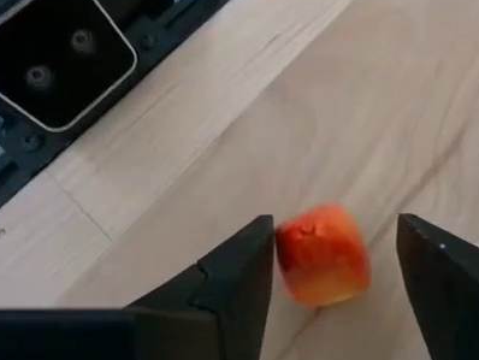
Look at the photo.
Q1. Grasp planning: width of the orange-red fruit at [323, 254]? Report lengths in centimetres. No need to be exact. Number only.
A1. 2

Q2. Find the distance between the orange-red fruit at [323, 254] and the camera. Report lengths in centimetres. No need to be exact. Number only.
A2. 10

